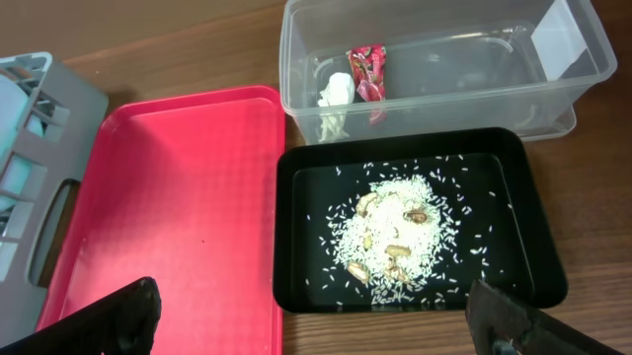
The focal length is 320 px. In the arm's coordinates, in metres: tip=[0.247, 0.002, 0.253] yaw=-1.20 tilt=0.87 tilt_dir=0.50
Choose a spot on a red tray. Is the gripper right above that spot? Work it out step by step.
Red tray: pixel (172, 223)
Spot straight below the gripper: (353, 316)
Error right in the picture ≈ -0.228 m
Error up in the picture ≈ 0.110 m
Picture right, in the arm's axes = (cos(yaw), sin(yaw)) = (cos(-1.20), sin(-1.20)) = (0.362, -0.932)
Picture up, in the arm's axes = (-sin(yaw), cos(yaw)) = (0.932, 0.362)
Move = error right × picture right + error up × picture up = -0.228 × (0.362, -0.932) + 0.110 × (0.932, 0.362) = (0.020, 0.252) m
Goal = tip + move = (0.247, 0.002) + (0.020, 0.252) = (0.267, 0.254) m
Length of the move = √(0.020² + 0.252²) = 0.253 m
Lined up (within 0.02 m)? 0.253 ≥ 0.02, so no
